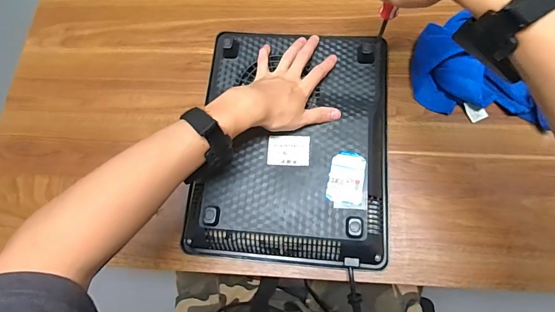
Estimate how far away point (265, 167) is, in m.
0.466
